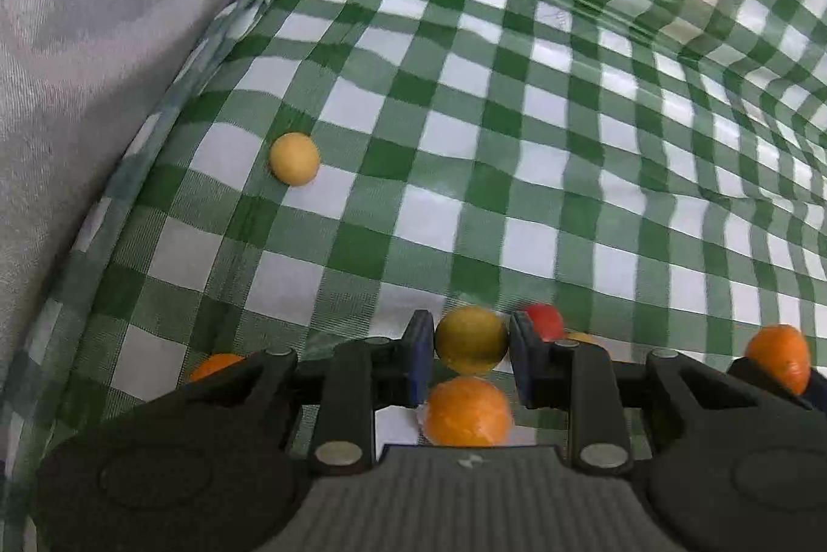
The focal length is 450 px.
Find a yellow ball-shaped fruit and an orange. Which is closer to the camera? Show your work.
Yellow ball-shaped fruit: at (470, 334), depth: about 13.8 cm
Orange: at (777, 348), depth: about 16.1 cm
Depths: 13.8 < 16.1
Closer: yellow ball-shaped fruit
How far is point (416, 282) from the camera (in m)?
0.228
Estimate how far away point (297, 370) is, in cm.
8.9
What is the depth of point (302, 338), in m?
0.197
